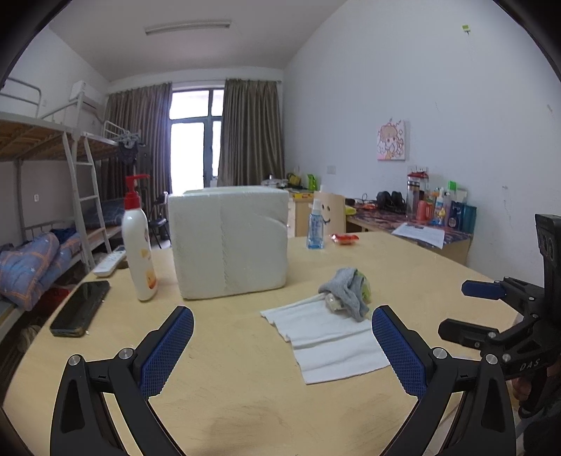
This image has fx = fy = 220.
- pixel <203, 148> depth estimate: 336cm
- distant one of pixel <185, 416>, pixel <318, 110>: pixel <318, 110>
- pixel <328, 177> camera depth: 230cm
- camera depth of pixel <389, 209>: 125cm
